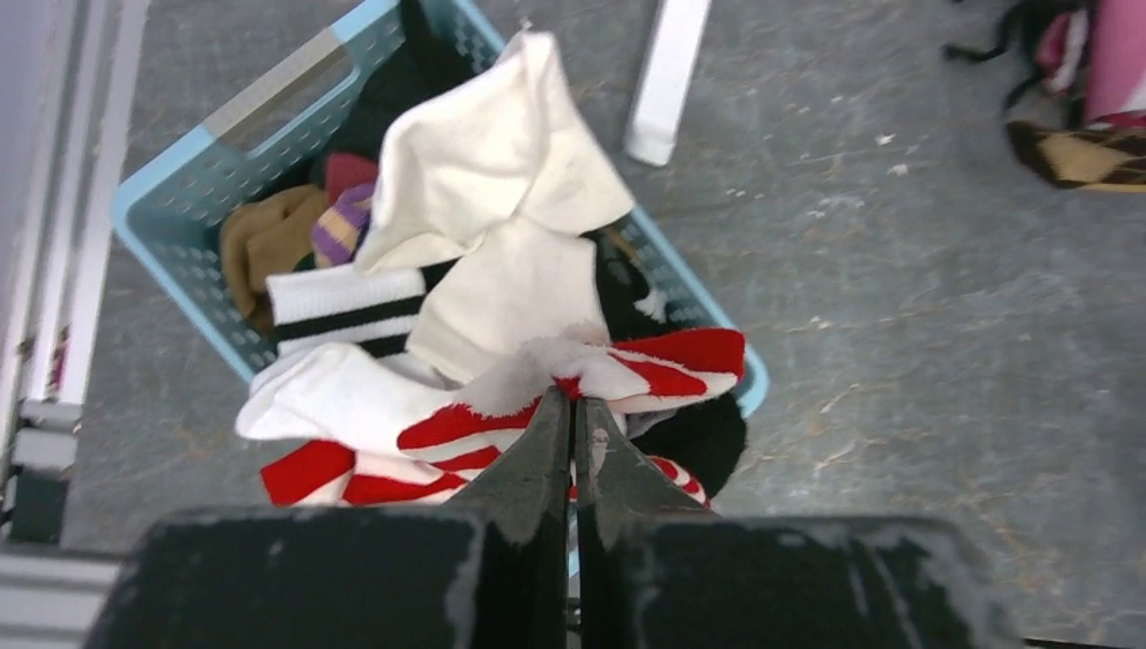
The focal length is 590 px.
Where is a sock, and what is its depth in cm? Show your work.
Pixel: (343, 222)
Edges: (321, 267), (360, 185)
Apparent size = sqrt((360 - 321)^2 + (267 - 185)^2) = 91 px
Actual size: about 4.7 cm
Distance from the camera = focal length * actual size / apparent size = 590 * 4.7 / 91 = 30.5 cm
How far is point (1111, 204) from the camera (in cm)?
44.5
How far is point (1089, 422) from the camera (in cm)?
44.3
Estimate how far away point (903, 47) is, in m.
0.423
